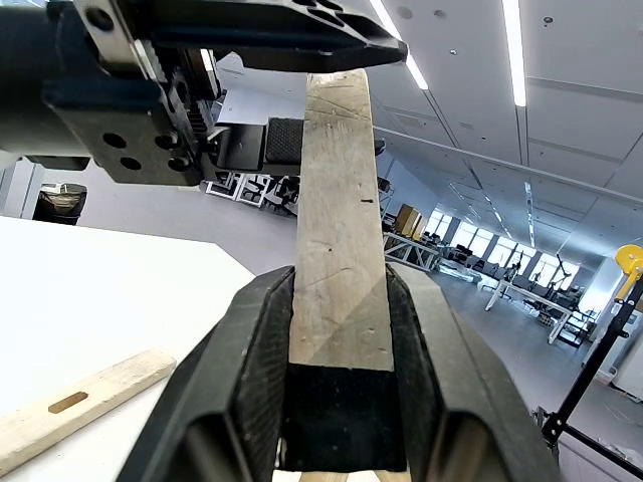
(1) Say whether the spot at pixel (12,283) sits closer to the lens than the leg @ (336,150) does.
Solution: no
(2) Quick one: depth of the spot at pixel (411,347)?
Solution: around 2.7 in
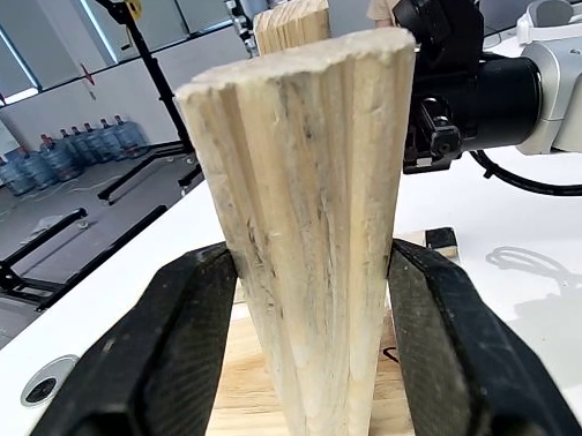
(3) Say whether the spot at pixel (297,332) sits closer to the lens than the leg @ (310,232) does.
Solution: no
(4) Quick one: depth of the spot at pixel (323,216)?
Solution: around 3.3 in
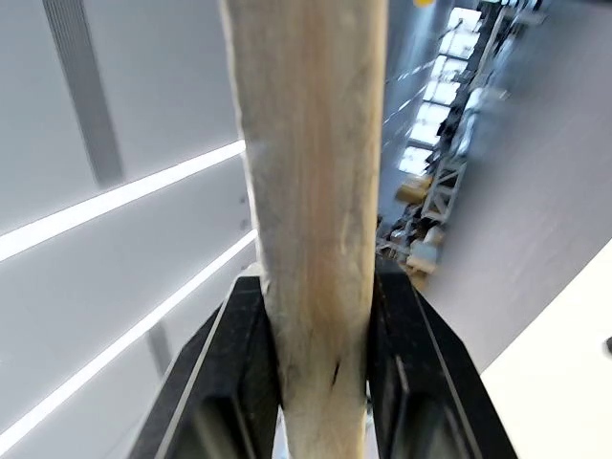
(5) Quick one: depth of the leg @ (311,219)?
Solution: around 2.4 in
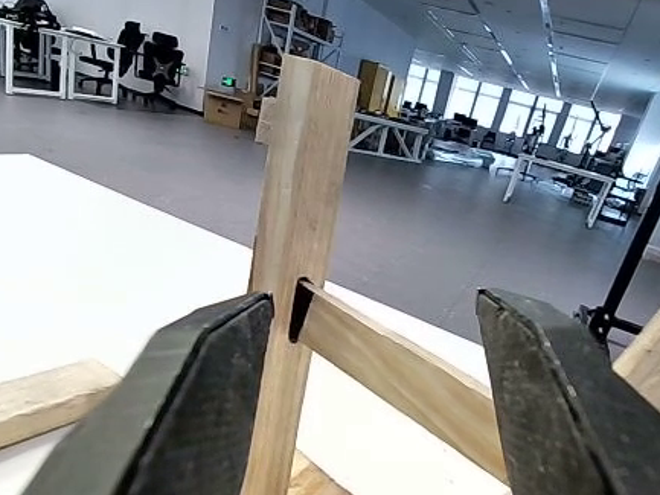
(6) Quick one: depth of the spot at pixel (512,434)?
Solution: around 3.0 in
